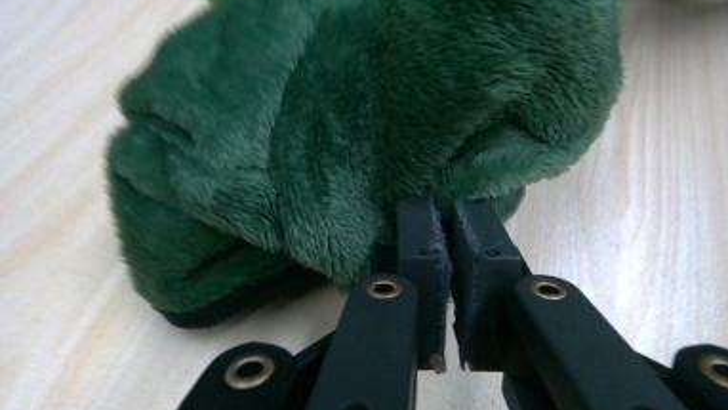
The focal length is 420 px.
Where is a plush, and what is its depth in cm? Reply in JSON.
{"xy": [357, 88], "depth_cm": 10.8}
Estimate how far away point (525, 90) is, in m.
0.083
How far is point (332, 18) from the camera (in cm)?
11.0
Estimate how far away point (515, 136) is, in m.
0.091
